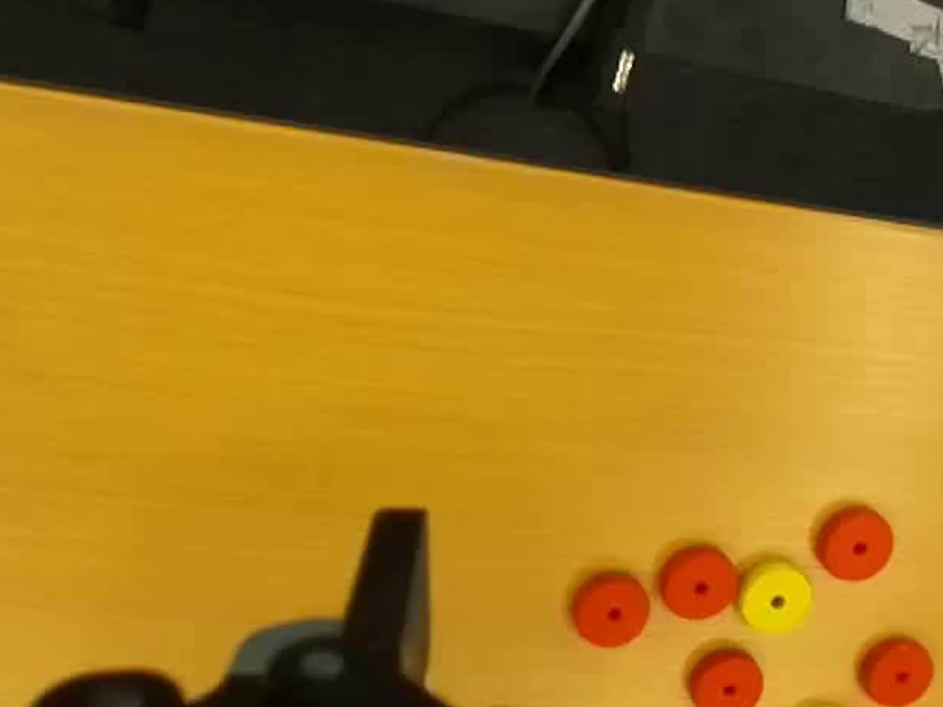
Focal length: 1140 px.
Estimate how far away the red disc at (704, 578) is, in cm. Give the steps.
Real size ≈ 3.7 cm
Endpoints: (663, 599), (733, 564)
Apparent size = sqrt((733 - 663)^2 + (599 - 564)^2) = 78 px
Distance = focal length * real size / apparent size = 1140 * 3.7 / 78 = 54.1 cm
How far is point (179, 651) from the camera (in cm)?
52.2
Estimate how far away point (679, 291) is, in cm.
50.1
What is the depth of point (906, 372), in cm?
53.3
